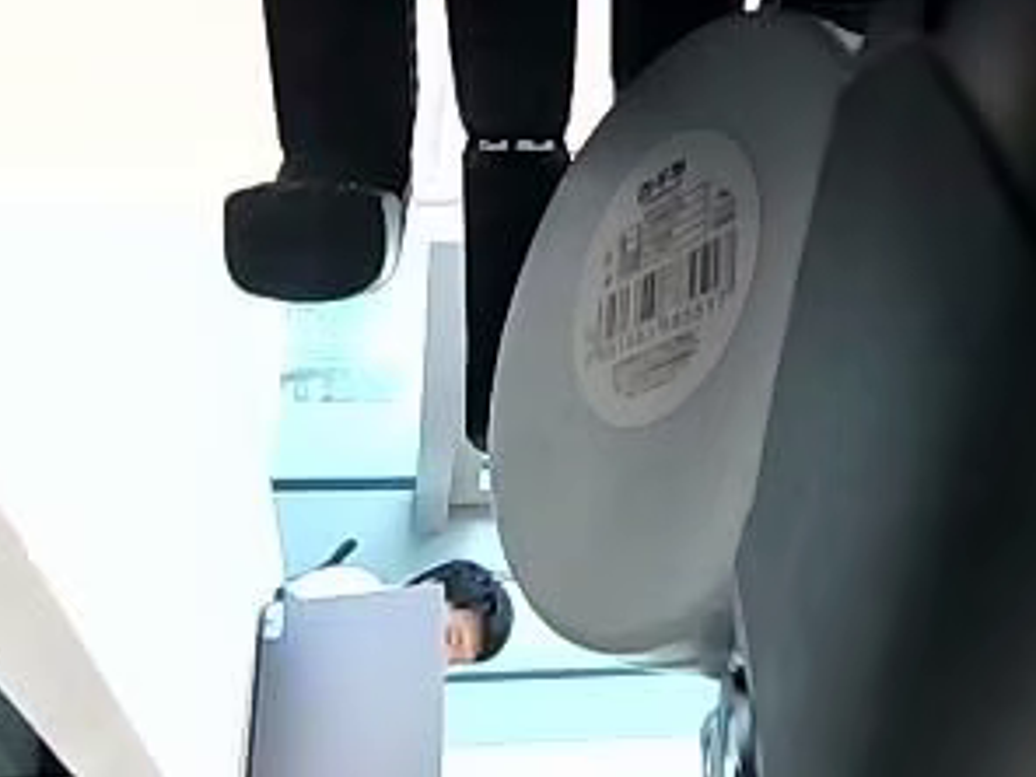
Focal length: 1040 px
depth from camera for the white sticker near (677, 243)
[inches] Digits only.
4.0

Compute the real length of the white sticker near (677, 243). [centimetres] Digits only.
2.9

